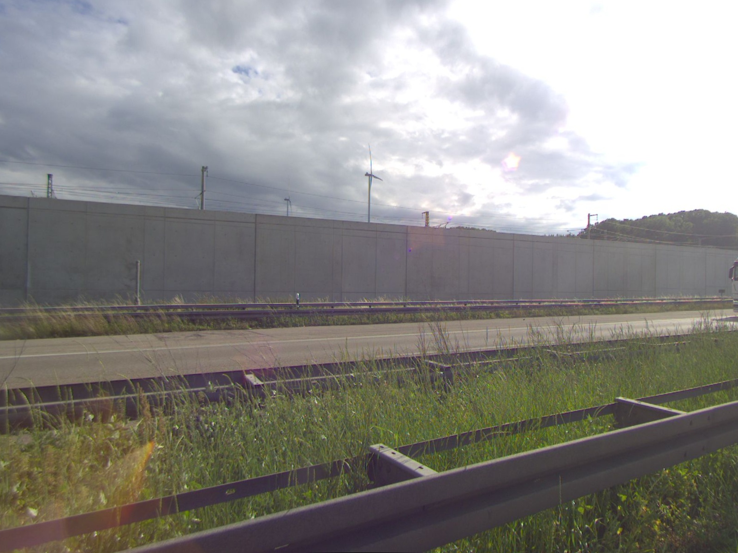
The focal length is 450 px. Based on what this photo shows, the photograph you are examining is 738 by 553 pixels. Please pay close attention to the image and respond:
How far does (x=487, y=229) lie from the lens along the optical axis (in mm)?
33560

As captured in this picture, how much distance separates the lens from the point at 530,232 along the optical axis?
3597cm

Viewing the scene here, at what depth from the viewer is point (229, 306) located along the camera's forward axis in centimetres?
1804

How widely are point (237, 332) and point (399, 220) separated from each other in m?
16.9

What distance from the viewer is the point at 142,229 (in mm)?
21795

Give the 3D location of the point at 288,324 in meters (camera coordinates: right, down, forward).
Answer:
(-3.28, 1.86, 18.48)

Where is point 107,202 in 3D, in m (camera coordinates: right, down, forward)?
(-12.17, -3.33, 21.08)

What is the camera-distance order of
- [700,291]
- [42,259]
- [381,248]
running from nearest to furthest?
[42,259]
[381,248]
[700,291]

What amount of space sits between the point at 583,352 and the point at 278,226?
2180 cm

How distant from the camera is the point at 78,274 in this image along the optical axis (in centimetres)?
2046

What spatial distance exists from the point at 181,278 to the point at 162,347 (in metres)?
12.6

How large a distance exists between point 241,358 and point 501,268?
92.1 ft

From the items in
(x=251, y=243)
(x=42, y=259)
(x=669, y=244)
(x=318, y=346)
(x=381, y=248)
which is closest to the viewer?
(x=318, y=346)

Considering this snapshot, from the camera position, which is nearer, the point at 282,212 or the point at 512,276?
the point at 282,212

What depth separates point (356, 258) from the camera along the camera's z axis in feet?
91.4

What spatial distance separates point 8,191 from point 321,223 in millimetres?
14539

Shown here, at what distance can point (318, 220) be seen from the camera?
87.2 ft

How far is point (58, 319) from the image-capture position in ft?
49.2

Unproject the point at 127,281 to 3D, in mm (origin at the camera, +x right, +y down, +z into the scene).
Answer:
(-11472, 217, 21443)

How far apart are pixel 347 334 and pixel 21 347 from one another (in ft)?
27.3

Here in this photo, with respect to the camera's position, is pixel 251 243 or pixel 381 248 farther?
pixel 381 248

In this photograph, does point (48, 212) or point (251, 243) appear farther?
point (251, 243)

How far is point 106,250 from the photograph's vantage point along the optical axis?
21.0 metres
